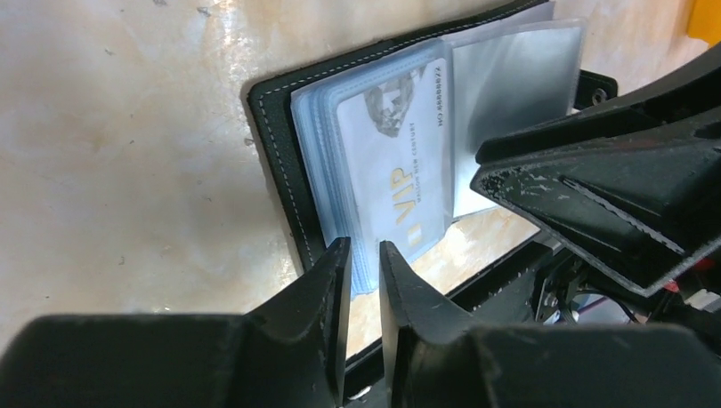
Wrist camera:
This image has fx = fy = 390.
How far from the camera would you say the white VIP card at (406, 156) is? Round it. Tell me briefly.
16 cm from the camera.
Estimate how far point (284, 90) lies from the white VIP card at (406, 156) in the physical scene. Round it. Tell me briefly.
Around 6 cm, point to point.
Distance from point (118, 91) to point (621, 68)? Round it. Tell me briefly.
I'd say 32 cm.
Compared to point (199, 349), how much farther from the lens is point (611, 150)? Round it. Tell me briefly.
by 11 cm
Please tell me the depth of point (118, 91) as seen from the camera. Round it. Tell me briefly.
Looks like 10 cm.
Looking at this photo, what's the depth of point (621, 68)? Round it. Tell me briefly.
28 cm from the camera.
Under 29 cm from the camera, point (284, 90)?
yep
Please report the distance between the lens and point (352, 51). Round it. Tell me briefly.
It's 13 cm away.
